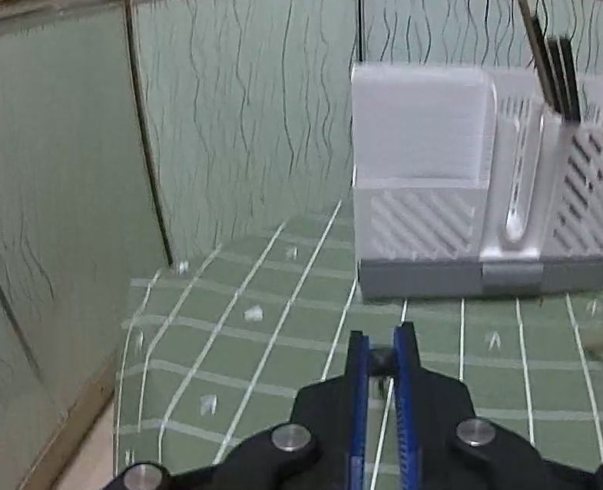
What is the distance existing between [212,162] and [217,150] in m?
0.029

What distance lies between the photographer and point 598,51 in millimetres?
589

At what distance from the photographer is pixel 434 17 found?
0.655 metres

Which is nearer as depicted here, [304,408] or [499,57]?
[304,408]

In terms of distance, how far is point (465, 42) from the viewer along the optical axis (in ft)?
2.167

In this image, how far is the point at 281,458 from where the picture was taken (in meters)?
0.077

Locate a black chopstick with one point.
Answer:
(379,358)

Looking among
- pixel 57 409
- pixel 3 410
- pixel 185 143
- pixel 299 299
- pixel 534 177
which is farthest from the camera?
pixel 185 143

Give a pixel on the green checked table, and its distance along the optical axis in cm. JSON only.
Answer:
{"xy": [300, 337], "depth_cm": 37.1}

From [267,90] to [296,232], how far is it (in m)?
0.392

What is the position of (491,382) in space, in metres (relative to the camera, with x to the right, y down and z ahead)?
(0.132, 0.100, 0.307)

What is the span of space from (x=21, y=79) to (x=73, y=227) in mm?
275

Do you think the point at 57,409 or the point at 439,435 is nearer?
the point at 439,435

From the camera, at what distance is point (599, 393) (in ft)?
0.910

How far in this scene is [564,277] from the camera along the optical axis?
1.202 feet

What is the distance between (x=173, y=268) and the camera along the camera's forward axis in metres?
0.463

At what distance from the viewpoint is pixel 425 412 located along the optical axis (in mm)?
86

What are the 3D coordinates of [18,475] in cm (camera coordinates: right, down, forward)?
(-48.5, 37.5, 61.4)

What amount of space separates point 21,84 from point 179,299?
0.466m
